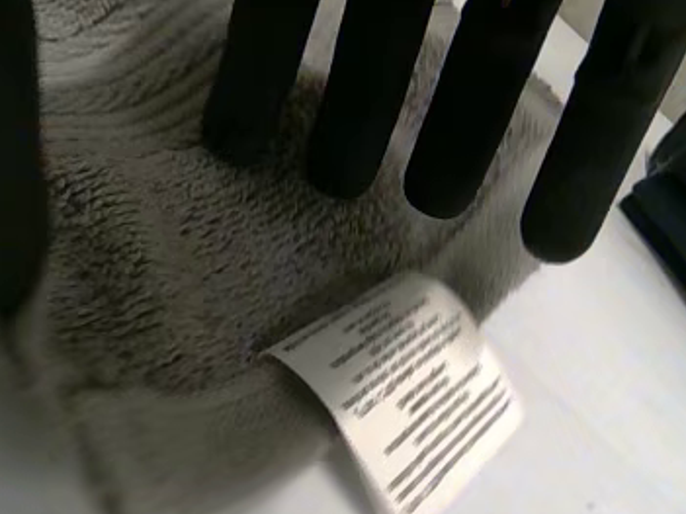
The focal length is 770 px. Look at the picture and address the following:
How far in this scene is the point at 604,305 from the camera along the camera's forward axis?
0.900 feet

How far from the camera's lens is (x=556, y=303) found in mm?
250

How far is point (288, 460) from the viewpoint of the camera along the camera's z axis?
0.426ft

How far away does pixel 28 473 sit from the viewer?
0.338ft

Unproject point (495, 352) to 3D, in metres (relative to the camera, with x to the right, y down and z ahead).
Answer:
(0.040, 0.025, 0.203)

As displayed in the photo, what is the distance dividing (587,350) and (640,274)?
0.324ft

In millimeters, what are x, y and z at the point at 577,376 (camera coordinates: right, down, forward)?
(66, 34, 221)

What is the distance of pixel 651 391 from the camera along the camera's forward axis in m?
0.248

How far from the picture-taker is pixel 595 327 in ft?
0.841

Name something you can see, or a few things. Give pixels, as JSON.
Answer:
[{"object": "white label", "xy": [415, 403]}]

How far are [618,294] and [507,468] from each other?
5.53 inches

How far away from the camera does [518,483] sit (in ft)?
0.554

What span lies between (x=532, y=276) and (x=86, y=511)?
0.179 metres

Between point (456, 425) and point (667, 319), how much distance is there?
0.571ft

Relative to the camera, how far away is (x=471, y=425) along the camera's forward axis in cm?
16.8
